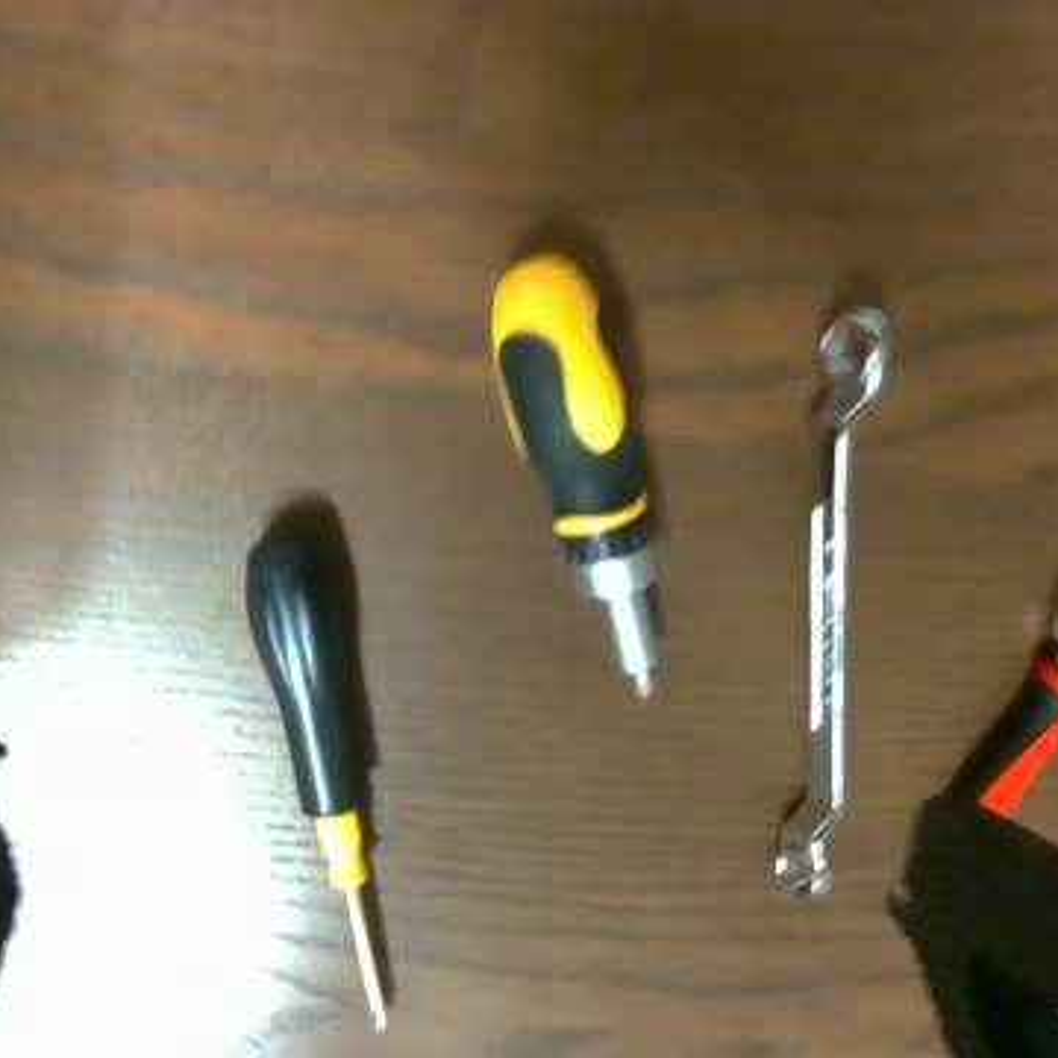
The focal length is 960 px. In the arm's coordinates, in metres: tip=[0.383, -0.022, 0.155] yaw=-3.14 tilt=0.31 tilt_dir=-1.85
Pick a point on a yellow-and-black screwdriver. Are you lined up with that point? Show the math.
Yellow-and-black screwdriver: at (559, 383)
Going straight down, the gripper lands at: (398, 573)
Offset right in the image ≈ 0.037 m
Offset up in the image ≈ 0.051 m
Image right, in the arm's axes = (cos(yaw), sin(yaw)) = (cos(-3.14), sin(-3.14)) = (-1.000, -0.002)
Image up, in the arm's axes = (-sin(yaw), cos(yaw)) = (0.002, -1.000)
Move = offset right * image right + offset up * image up = 0.037 * (-1.000, -0.002) + 0.051 * (0.002, -1.000) = (-0.037, -0.051) m
Target = tip + move = (0.383, -0.022) + (-0.037, -0.051) = (0.346, -0.073) m
Length of the move = sqrt((-0.037)^2 + (-0.051)^2) = 0.063 m
Lined up (within 0.02 m)? 0.063 >= 0.02, so no
